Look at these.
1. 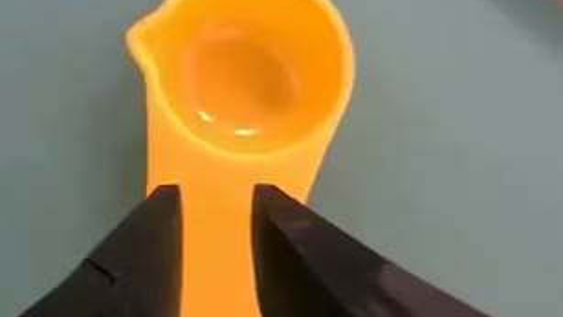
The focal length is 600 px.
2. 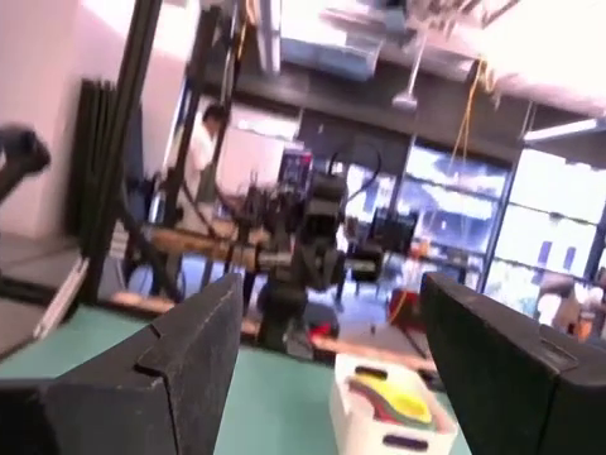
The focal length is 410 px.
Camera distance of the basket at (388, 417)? 52.9 cm.
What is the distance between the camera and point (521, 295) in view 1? 18.9 cm.
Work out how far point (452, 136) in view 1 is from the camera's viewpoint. 19.3 cm.
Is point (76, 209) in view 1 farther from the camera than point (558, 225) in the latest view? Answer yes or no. No.
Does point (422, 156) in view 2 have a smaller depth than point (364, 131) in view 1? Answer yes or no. No.
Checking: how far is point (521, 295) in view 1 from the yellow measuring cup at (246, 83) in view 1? 9.9 cm.
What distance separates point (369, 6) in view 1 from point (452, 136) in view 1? 4.7 cm.
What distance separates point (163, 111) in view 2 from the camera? 334.7 cm.
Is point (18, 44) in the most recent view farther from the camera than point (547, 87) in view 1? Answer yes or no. Yes.
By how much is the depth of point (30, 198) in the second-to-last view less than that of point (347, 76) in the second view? 449.1 cm.
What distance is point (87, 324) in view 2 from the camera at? 79.1 cm.
